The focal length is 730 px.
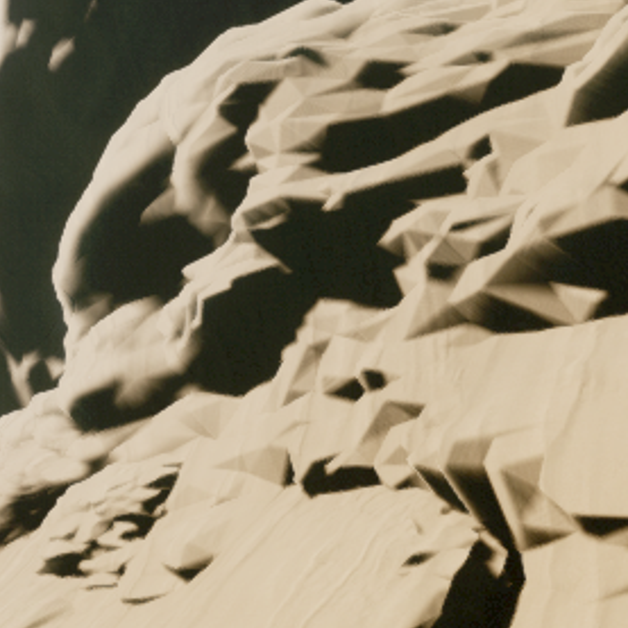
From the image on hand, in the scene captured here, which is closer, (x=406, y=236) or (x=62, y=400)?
(x=406, y=236)

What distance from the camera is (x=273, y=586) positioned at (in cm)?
1234

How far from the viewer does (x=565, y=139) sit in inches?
585

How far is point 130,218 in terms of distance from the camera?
24476 mm

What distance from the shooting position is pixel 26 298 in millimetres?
42535

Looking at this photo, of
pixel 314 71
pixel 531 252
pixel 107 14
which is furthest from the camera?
pixel 107 14

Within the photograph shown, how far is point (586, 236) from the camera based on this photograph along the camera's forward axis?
13016mm

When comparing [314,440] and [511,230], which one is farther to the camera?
[314,440]

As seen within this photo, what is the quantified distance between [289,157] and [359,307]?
15.3 feet

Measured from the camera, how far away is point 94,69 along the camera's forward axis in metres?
39.9

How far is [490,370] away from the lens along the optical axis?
1313cm

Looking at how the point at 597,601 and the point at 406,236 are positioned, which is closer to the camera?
the point at 597,601

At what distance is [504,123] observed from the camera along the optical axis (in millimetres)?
16220

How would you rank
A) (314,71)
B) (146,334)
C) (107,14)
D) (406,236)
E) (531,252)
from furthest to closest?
(107,14)
(146,334)
(314,71)
(406,236)
(531,252)

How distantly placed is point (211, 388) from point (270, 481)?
15.2 feet

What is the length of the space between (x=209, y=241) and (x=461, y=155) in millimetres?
8659

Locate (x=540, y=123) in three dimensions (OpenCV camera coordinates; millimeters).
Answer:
(4663, -3766, 15783)

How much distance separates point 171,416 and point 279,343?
470cm

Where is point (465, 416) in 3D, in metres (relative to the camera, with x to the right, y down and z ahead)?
(2.53, 1.77, 11.99)

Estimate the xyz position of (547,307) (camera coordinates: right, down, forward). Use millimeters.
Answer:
(4261, -26, 13468)

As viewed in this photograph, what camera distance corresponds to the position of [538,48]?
17.5 metres

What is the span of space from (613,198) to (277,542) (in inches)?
350

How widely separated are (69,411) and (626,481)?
20.2 meters
